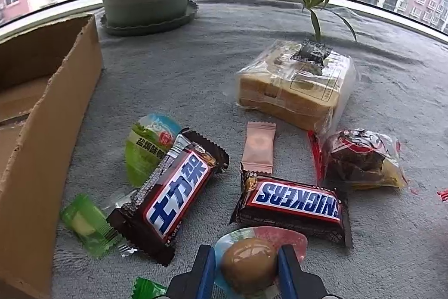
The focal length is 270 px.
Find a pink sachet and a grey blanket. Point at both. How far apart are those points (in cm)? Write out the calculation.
Pink sachet: pixel (260, 148), depth ~ 18.7 cm
Grey blanket: pixel (402, 122), depth ~ 24.2 cm
Gap in the image plane ~ 16.1 cm
Depth gap = 24.2 - 18.7 = 5.5 cm
Straight-line distance = sqrt(gap in the image plane**2 + depth gap**2) = sqrt(16.1**2 + 5.5**2) = 17.0 cm
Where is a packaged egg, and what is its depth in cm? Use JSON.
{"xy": [249, 269], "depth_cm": 10.9}
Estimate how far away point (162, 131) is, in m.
0.16
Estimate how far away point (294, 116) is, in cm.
20.2
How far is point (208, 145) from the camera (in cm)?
17.0
